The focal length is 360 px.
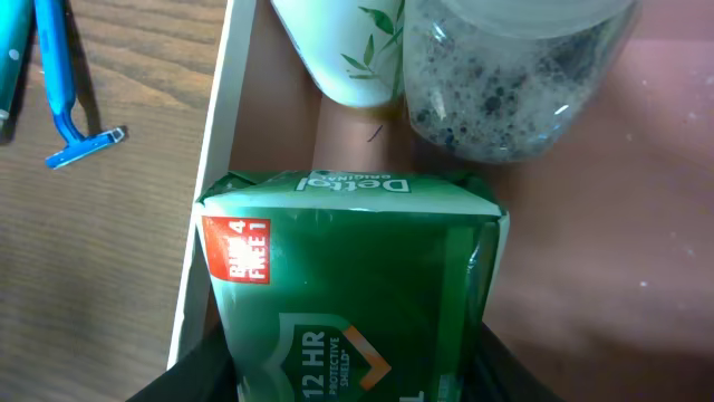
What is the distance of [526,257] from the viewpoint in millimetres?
161

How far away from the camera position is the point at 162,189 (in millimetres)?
195

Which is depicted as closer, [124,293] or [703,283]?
[703,283]

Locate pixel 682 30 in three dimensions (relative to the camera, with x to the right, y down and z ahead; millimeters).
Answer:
(146, -75, 160)

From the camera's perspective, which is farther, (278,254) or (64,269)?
(64,269)

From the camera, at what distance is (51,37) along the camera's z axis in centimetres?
20.1

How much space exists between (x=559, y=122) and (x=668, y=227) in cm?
12.6

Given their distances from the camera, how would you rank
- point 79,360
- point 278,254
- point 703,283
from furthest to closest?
point 79,360 > point 703,283 > point 278,254

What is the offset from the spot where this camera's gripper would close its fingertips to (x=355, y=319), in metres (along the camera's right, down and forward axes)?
(0.000, -0.014, -0.031)

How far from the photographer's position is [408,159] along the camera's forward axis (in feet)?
0.569

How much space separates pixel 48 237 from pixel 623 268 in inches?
11.55

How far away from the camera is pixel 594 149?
161 millimetres

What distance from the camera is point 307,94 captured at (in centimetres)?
15.8

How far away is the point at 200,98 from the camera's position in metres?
0.198

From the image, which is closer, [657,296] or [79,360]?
[657,296]

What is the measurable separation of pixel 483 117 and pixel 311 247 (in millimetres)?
45

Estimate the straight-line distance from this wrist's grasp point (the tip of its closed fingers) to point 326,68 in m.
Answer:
0.081

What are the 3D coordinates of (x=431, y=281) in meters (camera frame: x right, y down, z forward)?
(0.013, 0.014, 0.062)

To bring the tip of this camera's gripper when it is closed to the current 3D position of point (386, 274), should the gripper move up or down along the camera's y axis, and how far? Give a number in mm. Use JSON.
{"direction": "up", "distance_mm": 22}

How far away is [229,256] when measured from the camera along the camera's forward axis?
6.2 centimetres

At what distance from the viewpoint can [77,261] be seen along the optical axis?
0.199 m

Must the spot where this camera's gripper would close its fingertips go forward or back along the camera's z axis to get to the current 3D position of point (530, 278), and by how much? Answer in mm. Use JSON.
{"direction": "forward", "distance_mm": 65}

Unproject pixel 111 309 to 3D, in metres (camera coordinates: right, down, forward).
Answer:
(-0.130, 0.059, 0.192)

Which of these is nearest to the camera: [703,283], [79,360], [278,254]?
[278,254]

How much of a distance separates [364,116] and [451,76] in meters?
0.105

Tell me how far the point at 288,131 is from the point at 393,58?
5.0 cm
